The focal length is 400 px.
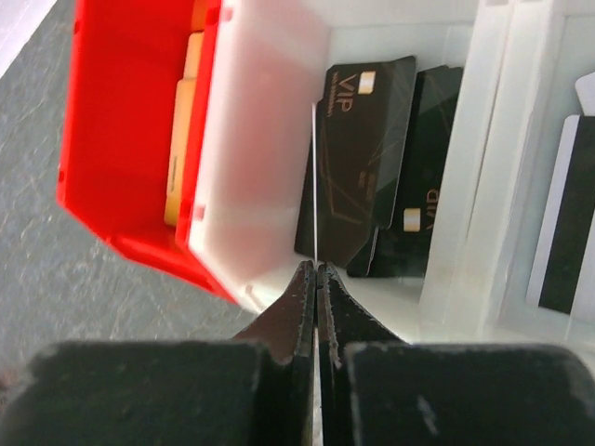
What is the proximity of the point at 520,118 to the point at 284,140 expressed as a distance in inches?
5.12

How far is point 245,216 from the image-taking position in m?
0.207

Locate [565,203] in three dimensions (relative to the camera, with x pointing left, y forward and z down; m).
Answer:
(-0.116, 0.166, -0.008)

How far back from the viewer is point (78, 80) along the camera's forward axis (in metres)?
0.248

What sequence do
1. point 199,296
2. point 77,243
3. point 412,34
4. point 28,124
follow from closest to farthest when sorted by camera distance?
point 412,34, point 199,296, point 77,243, point 28,124

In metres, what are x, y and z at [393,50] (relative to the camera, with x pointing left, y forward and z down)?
(-0.052, 0.214, -0.093)

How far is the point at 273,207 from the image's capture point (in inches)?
8.84

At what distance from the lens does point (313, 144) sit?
23.3 centimetres

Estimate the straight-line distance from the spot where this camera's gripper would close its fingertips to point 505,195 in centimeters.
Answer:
6.9

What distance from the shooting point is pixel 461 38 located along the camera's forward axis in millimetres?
194

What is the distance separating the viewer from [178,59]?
0.291 m

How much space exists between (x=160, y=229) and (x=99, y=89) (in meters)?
0.099

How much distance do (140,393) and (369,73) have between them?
210mm

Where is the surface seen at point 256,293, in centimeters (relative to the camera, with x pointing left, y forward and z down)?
(2.1, 21.3, 3.7)

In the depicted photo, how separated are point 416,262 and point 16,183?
45.0 cm

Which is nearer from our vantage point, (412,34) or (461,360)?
(461,360)

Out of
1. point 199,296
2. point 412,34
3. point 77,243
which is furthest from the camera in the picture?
point 77,243

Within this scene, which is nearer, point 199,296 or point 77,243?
point 199,296

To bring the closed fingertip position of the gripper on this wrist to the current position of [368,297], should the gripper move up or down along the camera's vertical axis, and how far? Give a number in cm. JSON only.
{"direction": "down", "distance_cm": 2.4}

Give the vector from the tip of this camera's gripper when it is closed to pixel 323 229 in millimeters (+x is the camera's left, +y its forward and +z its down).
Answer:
(-8, 83, -14)

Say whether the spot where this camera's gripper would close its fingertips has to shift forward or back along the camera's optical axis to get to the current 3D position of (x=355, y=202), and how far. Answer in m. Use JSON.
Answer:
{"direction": "forward", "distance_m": 0.069}

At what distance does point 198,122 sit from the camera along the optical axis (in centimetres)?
18.6

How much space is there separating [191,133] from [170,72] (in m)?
0.127

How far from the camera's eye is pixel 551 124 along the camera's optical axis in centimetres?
17.1

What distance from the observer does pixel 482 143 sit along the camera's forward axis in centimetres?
12.1

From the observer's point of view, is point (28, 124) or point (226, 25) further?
point (28, 124)

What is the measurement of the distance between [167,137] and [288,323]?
24.6cm
